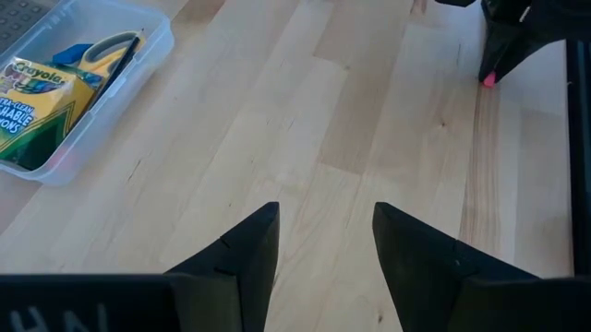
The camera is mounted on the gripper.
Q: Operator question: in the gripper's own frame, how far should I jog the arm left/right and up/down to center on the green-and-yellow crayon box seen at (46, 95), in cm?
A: Left: 25.0cm, up: 2.5cm.
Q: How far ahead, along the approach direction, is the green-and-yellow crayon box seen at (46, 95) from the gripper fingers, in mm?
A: 191mm.
